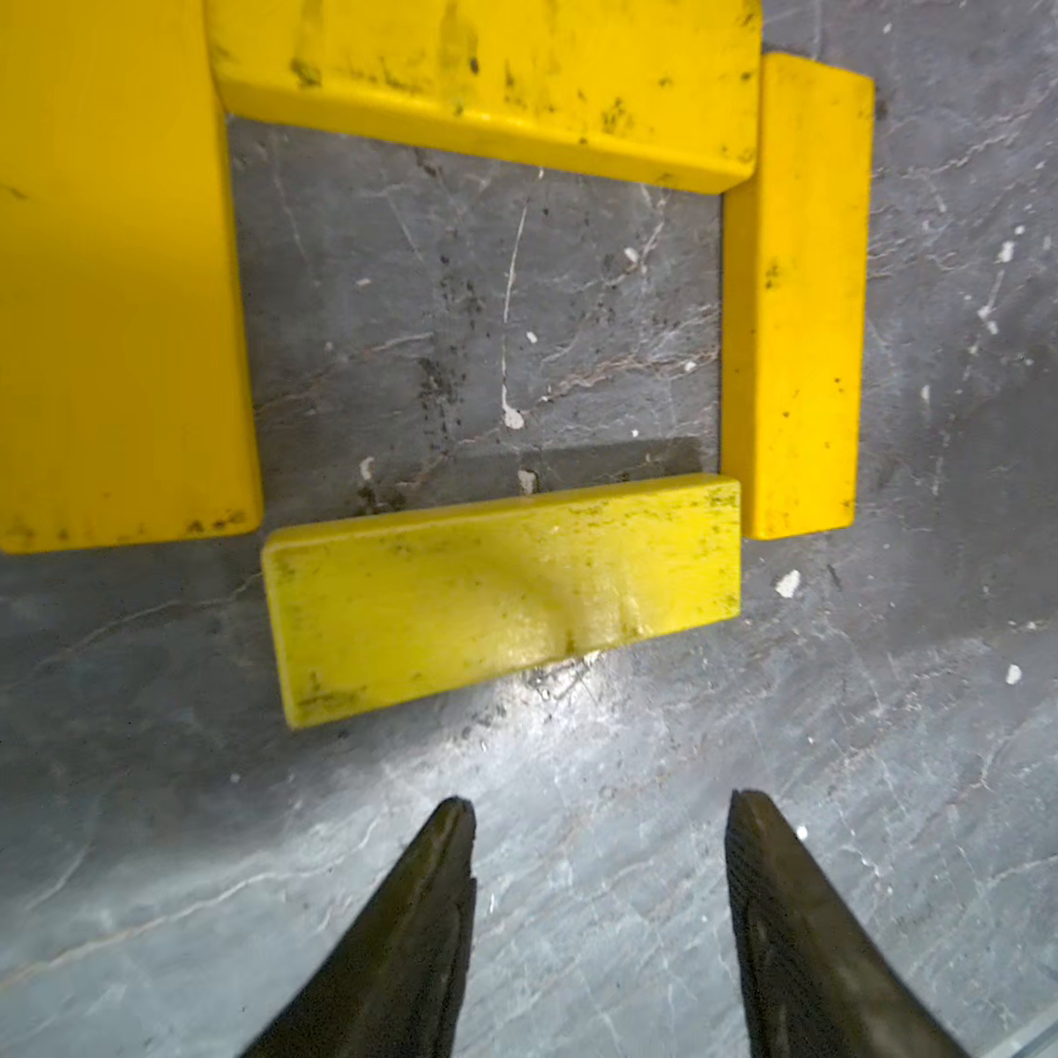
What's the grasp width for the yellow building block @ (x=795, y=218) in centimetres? 3.1
